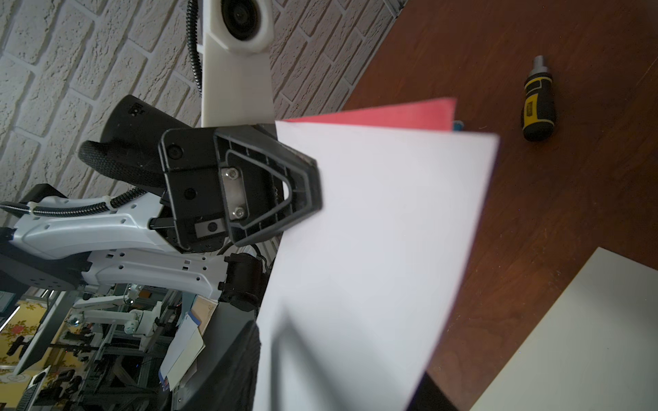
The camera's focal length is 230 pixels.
<question>If the camera swivels sideways, in which direction, right or left, does the cream-white envelope get centred before it is lost?</question>
<answer>right</answer>
<question>Cutting the print down the middle and keeping only the right piece, would you still have most of the cream-white envelope?</question>
<answer>yes</answer>
